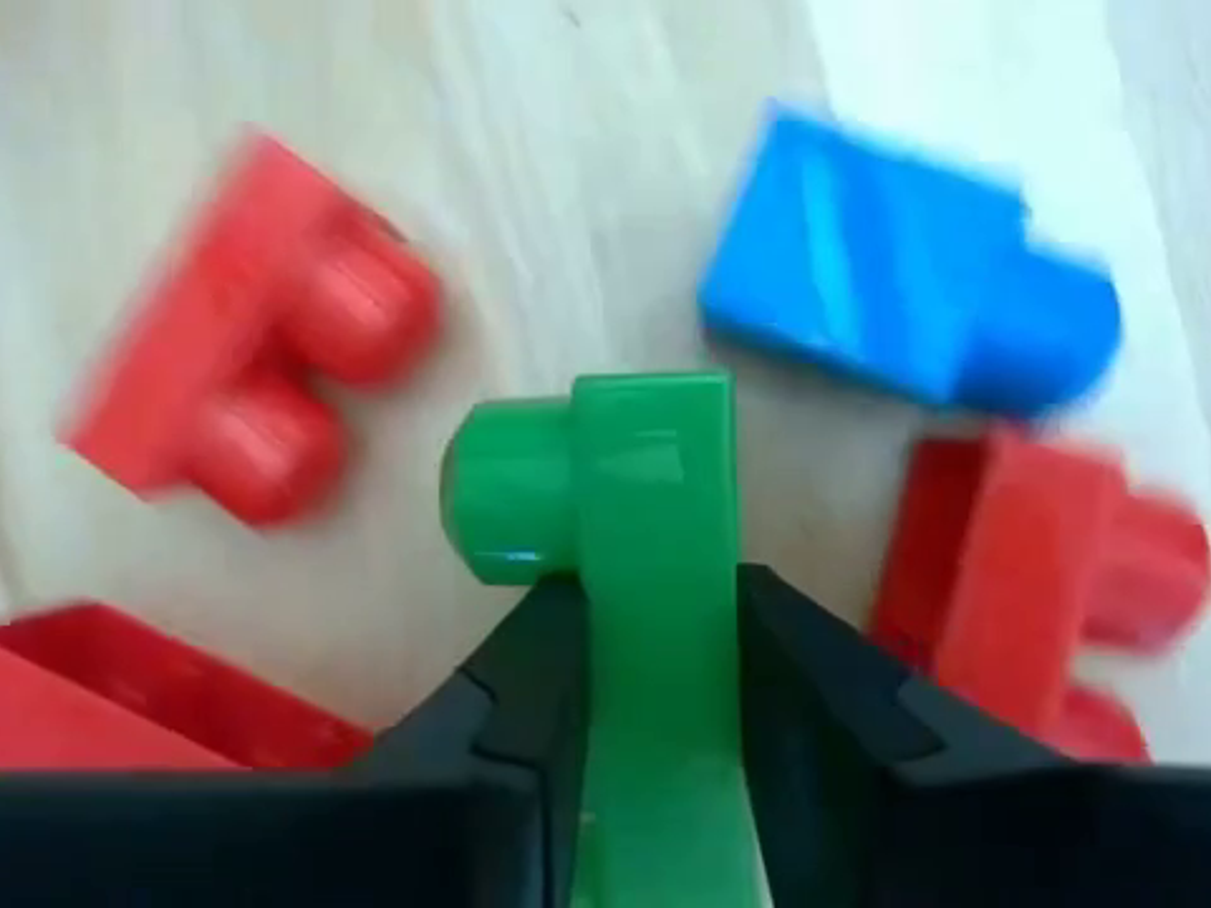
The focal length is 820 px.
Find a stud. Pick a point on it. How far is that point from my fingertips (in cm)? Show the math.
Where the fingertips would meet: at (660, 597), depth ≈ 10.9 cm
Stud: at (498, 493), depth ≈ 10.4 cm
Ahead = object depth - fingertip depth = 10.4 - 10.9 = -0.5 cm
Right of the fingertips ≈ -2.1 cm
Down from the fingertips ≈ -1.4 cm
Total distance = √(ahead² + right² + down²) = √((-0.5)² + (-2.1)² + (-1.4)²) = 2.6 cm
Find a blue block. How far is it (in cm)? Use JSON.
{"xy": [904, 253], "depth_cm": 11.3}
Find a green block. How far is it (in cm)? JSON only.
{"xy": [654, 505], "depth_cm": 9.6}
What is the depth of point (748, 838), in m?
0.099
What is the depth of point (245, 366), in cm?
13.5
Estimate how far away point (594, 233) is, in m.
0.153
